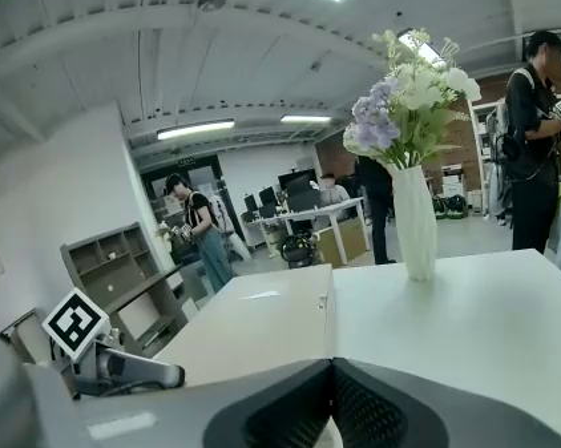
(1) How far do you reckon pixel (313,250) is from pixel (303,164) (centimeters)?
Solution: 329.5 cm
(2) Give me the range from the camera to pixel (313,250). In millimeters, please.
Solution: 2848 mm
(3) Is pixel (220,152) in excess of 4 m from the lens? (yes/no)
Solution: Yes
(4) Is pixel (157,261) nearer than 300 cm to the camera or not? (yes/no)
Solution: Yes
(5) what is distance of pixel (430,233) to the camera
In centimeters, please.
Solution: 28.7 cm
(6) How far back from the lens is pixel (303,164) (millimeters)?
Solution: 5466 mm
